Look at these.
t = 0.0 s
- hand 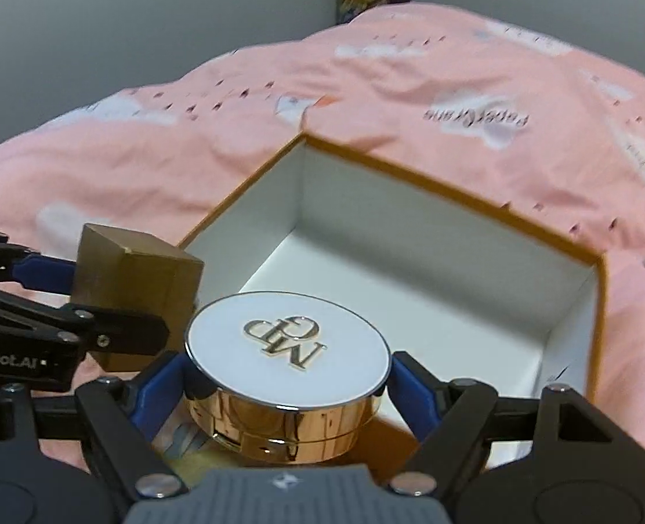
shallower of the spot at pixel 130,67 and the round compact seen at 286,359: The round compact seen at 286,359.
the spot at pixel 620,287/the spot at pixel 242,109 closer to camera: The spot at pixel 620,287.
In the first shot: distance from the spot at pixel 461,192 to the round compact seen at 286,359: 0.27 metres.
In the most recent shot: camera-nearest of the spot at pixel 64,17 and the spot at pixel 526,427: The spot at pixel 526,427.
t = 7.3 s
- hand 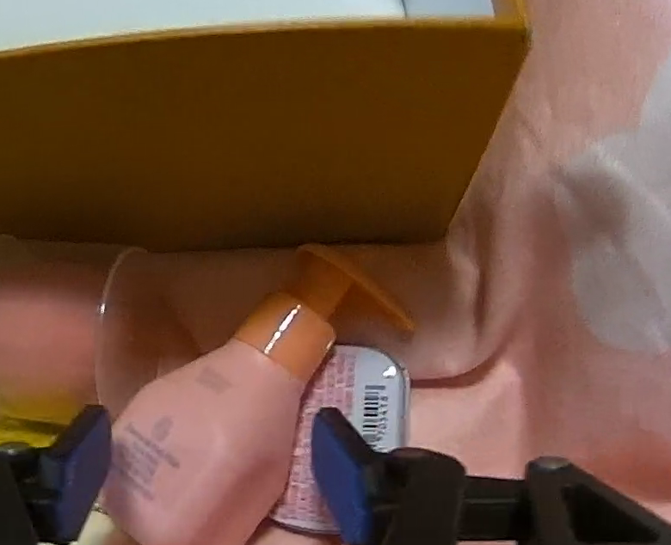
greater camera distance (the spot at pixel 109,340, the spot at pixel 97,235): The spot at pixel 97,235.
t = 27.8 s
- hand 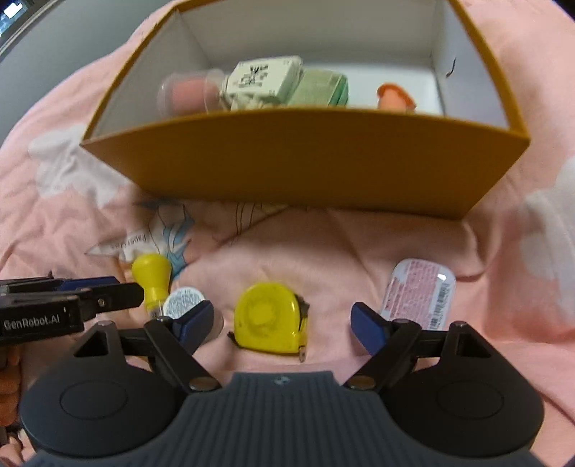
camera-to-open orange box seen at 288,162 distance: 0.16 metres.
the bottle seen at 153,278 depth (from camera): 0.22 metres.
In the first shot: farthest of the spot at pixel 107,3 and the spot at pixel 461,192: The spot at pixel 107,3.
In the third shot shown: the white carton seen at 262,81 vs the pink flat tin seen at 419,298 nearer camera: The pink flat tin.
